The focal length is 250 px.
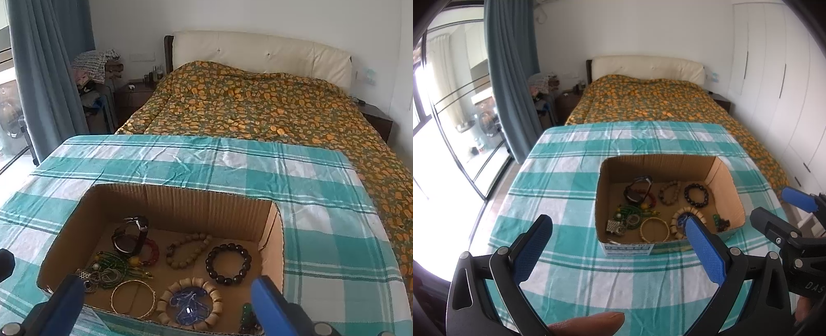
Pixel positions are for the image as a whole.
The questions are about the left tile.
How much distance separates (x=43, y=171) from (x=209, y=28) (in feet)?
6.807

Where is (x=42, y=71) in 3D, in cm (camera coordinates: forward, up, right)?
(141.6, 73.2, -109.8)

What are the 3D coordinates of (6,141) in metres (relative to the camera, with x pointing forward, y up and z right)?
(2.081, 0.379, -2.090)

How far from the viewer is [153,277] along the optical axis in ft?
1.091

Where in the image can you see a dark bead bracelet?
[229,264]

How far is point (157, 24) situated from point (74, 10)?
837 mm

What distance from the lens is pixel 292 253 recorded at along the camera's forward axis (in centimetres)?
38.5

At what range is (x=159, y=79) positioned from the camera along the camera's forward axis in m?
2.438

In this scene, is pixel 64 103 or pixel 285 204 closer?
pixel 285 204

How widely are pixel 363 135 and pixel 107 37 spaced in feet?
8.018

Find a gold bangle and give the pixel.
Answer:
[132, 299]

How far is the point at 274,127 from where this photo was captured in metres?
1.493

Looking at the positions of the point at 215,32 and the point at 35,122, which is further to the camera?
the point at 215,32

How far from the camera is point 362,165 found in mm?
1170

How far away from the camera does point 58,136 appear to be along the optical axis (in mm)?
1657

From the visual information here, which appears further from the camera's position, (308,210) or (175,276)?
(308,210)

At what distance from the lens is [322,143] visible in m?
1.357

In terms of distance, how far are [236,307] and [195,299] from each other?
0.056 meters

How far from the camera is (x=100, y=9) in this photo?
2.061 meters

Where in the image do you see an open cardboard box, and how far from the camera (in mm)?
[274,239], 330 mm
